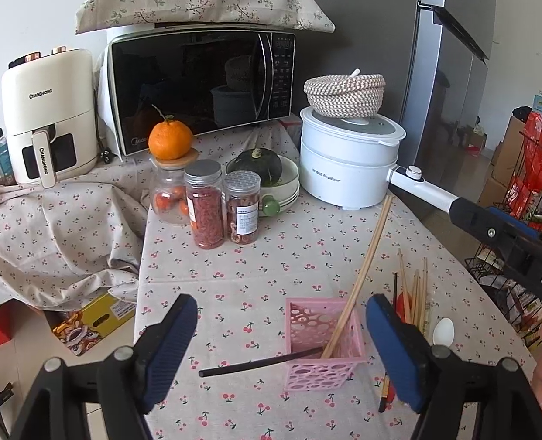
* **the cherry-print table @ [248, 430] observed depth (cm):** 22.8
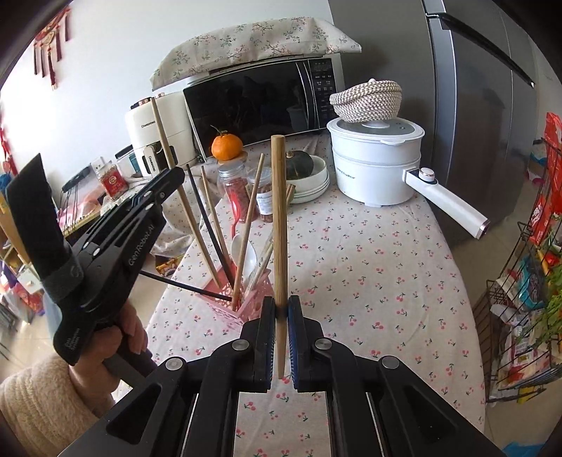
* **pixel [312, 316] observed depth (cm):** 31.9
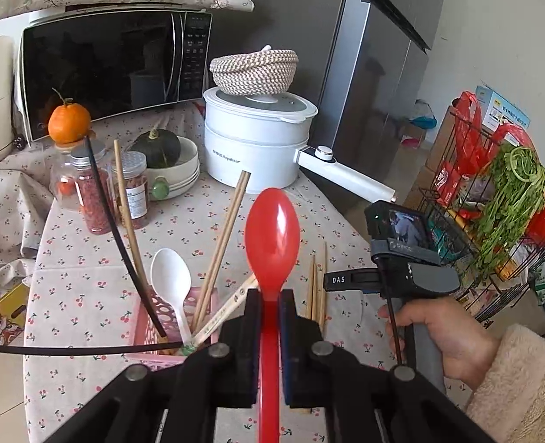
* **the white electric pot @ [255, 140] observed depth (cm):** 45.8
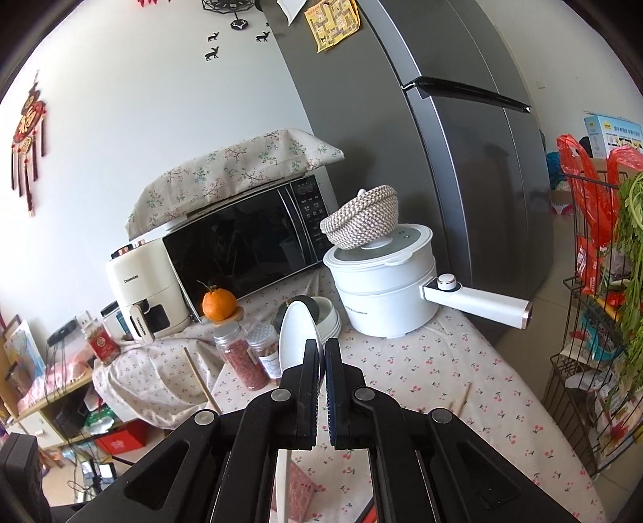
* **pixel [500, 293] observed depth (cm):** 59.4
